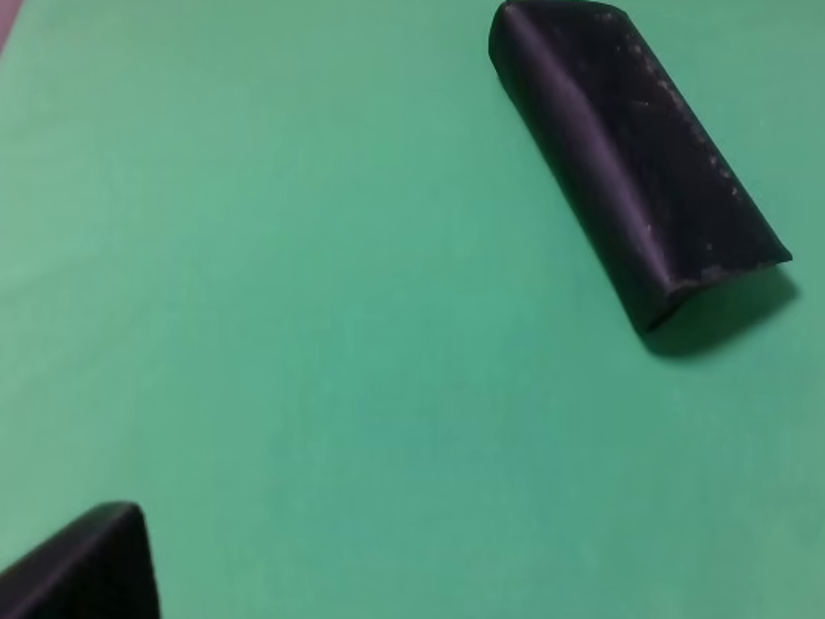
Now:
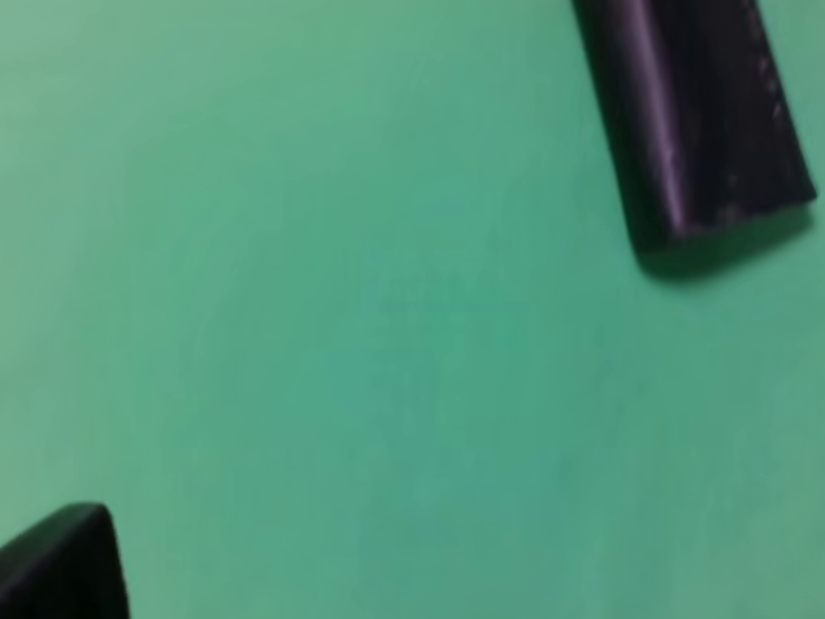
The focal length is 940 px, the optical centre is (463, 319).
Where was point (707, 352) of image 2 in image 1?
[725, 415]
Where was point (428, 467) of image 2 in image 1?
[472, 552]
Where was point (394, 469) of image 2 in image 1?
[438, 557]
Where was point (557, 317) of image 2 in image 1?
[576, 401]
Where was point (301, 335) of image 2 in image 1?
[336, 445]
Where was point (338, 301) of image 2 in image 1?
[368, 412]
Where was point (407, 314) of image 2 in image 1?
[433, 415]
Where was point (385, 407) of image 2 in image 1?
[422, 500]
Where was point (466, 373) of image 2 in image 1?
[496, 460]
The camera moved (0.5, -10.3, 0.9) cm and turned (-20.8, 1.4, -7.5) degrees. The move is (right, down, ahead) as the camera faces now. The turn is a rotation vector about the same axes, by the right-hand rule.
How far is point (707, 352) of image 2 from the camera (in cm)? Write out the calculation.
Match in image 1: (725, 415)
Lens distortion: small
Corrected for the turn = (725, 415) rotated by (20.8, -1.4, 7.5) degrees = (714, 102)
Shift in y = 102 − 352 = -250 px
Pixels from centre = 102 − 319 = -217 px
Depth = (focal length × move down − pixels from centre × move ahead) ÷ shift = (940 × (-10.3) − (-217) × 0.9) ÷ (-250) = (-9682 − (-195.3)) ÷ (-250) = -9486.7 ÷ (-250) = 37.9 cm
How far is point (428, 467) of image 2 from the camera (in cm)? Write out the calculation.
Match in image 1: (472, 552)
Lens distortion: small
Corrected for the turn = (472, 552) rotated by (20.8, -1.4, 7.5) degrees = (441, 204)
Shift in y = 204 − 467 = -263 px
Pixels from centre = 204 − 319 = -115 px
Depth = (focal length × move down − pixels from centre × move ahead) ÷ shift = (940 × (-10.3) − (-115) × 0.9) ÷ (-263) = (-9682 − (-103.5)) ÷ (-263) = -9578.5 ÷ (-263) = 36.4 cm
